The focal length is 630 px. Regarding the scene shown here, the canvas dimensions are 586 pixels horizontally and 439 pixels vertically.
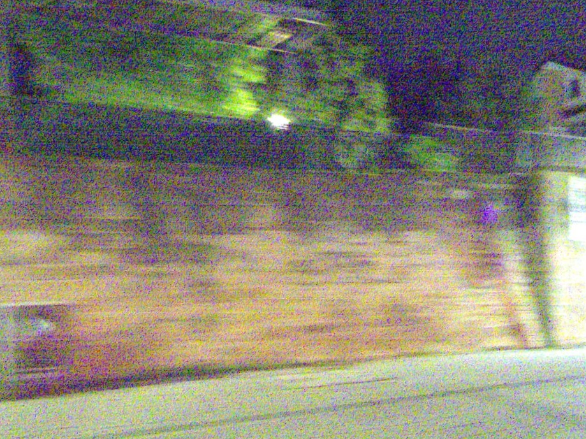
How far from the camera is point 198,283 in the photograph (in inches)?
333

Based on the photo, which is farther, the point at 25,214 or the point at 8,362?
the point at 25,214

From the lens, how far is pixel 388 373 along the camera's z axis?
27.5ft

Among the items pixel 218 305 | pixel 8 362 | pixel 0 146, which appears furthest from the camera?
pixel 0 146

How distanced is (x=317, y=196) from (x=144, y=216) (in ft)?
9.00

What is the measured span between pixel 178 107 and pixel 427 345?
5.83 m

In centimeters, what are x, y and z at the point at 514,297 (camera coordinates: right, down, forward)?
(420, 141, 1174)

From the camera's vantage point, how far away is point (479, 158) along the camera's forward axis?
12854 mm

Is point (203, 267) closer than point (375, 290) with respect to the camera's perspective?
Yes

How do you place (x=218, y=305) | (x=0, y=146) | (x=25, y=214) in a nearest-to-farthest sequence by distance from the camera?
1. (x=25, y=214)
2. (x=218, y=305)
3. (x=0, y=146)

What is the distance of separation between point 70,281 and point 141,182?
1.55m

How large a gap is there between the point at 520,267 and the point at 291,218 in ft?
16.9

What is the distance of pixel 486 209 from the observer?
11609 mm

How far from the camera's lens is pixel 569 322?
12.3 meters

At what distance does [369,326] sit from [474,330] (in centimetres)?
236

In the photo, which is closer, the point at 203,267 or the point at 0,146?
the point at 203,267

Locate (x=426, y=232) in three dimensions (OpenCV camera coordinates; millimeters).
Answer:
(2306, 224, 10776)

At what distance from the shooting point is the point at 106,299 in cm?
781

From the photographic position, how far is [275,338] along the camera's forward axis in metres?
8.98

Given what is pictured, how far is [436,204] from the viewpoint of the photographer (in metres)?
11.0

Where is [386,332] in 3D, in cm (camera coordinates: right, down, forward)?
(151, 175, 1005)

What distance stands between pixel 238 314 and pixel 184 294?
84 cm

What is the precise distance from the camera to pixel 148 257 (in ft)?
26.9
